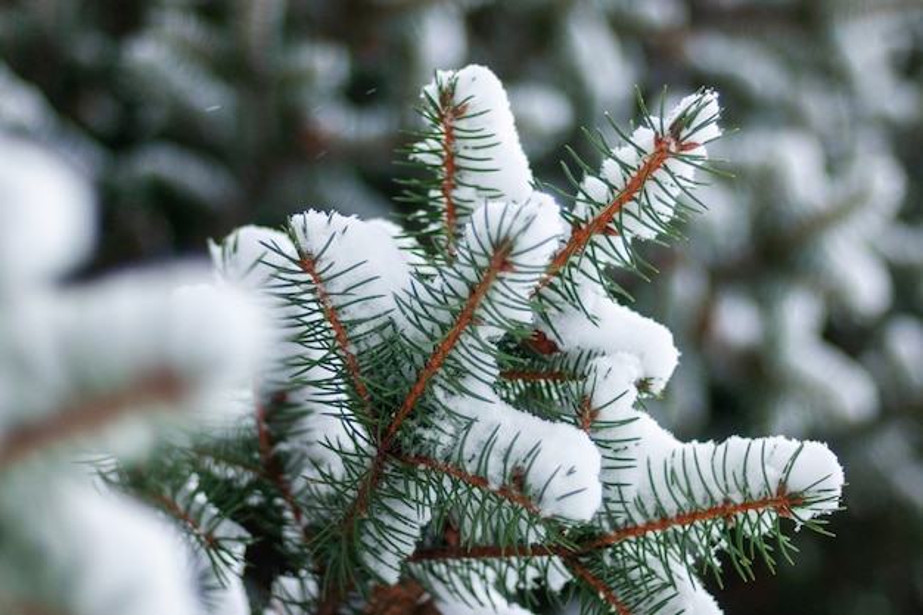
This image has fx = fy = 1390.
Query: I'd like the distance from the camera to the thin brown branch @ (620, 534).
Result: It's roughly 47.5 cm from the lens.
